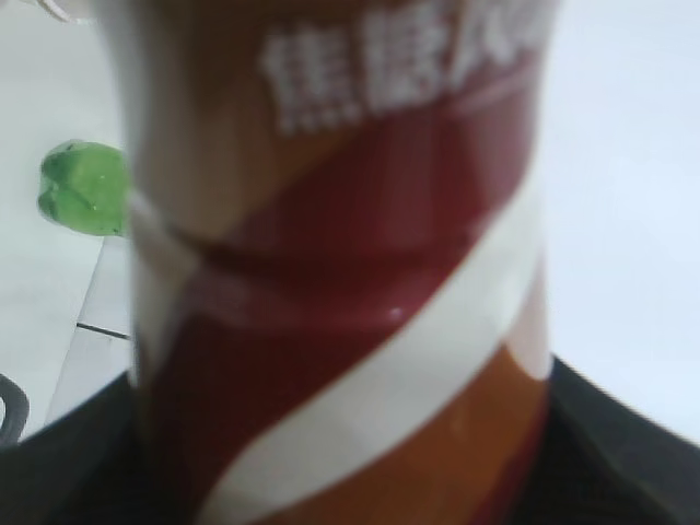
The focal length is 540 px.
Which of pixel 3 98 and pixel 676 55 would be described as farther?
pixel 676 55

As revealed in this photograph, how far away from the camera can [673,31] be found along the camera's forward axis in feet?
1.471

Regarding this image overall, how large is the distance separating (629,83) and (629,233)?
0.430 feet

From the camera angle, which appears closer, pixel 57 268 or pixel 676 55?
pixel 57 268

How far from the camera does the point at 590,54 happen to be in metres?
0.457

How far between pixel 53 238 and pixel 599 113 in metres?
0.430

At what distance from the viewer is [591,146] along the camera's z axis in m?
0.474

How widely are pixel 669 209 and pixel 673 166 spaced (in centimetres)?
3.7

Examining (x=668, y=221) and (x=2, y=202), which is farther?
(x=668, y=221)

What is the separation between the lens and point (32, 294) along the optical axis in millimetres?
292

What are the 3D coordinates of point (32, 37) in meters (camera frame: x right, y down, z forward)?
(-0.152, -0.097, 0.257)

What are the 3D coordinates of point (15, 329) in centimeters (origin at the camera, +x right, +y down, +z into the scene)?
(-17.8, 4.6, 28.6)

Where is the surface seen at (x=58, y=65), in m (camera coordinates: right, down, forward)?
(-0.150, -0.090, 0.275)

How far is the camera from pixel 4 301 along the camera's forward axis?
0.899 ft

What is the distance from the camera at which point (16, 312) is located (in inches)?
11.18

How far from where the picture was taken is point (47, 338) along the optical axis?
312mm

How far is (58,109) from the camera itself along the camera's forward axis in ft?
0.927

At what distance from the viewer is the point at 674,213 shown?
478mm

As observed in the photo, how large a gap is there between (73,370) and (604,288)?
44.3cm

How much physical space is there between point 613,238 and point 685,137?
103 mm

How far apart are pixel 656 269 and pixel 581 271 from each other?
0.065 meters
